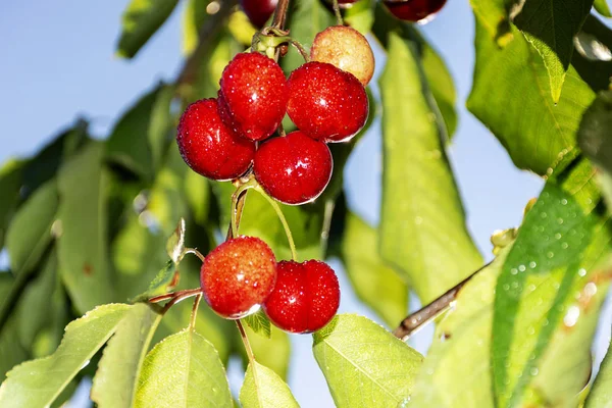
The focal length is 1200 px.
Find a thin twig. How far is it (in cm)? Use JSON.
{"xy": [430, 310], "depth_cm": 35.9}
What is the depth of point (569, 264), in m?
0.28
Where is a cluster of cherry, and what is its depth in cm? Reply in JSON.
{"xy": [277, 169], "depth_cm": 30.8}
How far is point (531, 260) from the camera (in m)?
0.28
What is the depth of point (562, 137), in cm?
37.3
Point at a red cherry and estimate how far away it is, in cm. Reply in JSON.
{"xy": [253, 95], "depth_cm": 29.7}
